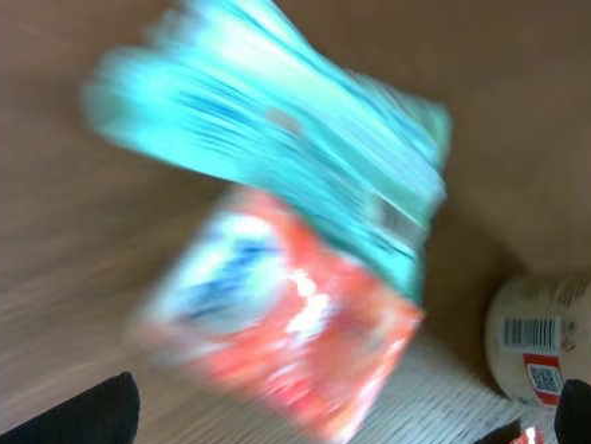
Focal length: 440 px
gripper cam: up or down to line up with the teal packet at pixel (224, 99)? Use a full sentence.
In this camera frame, the fingers aim at the teal packet once they move up.
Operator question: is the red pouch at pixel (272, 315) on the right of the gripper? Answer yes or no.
no
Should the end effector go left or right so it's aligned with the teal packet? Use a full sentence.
Horizontally, the teal packet is offset from the gripper to the left.
